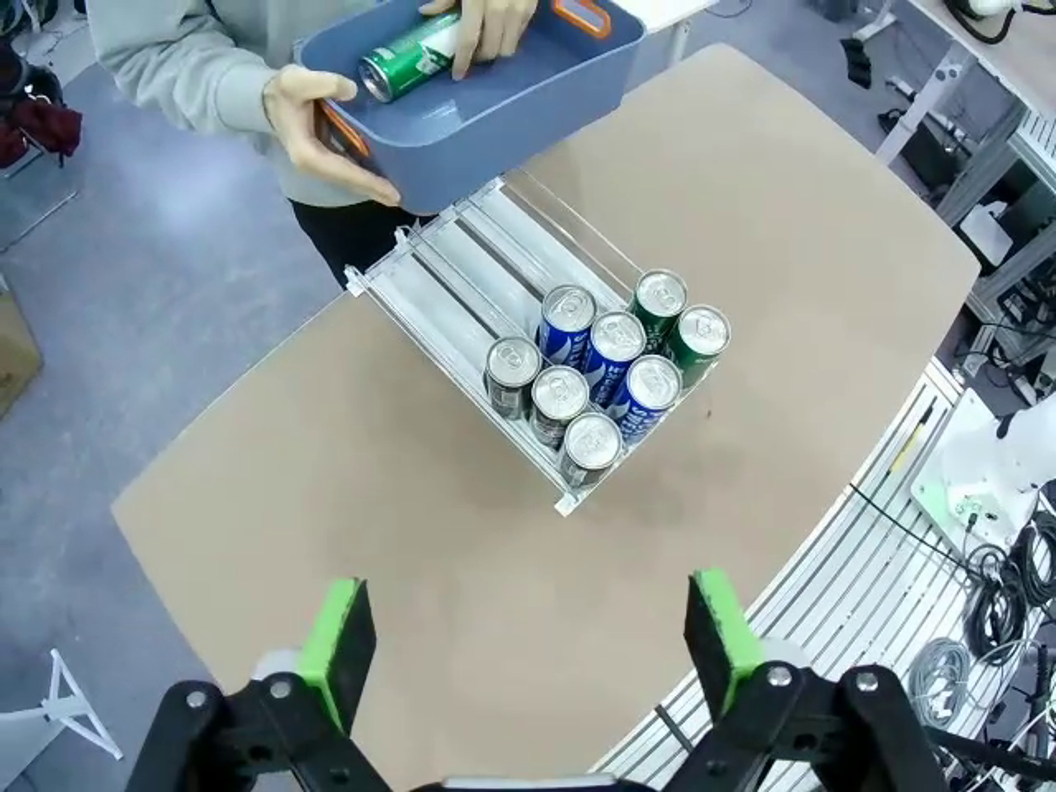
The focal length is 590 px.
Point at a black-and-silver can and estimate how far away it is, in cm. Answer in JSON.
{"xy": [515, 362], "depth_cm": 54.7}
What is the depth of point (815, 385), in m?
0.684
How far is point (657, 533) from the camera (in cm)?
62.5
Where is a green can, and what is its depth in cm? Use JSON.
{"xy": [398, 66], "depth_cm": 46.8}
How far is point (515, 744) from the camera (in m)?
0.552
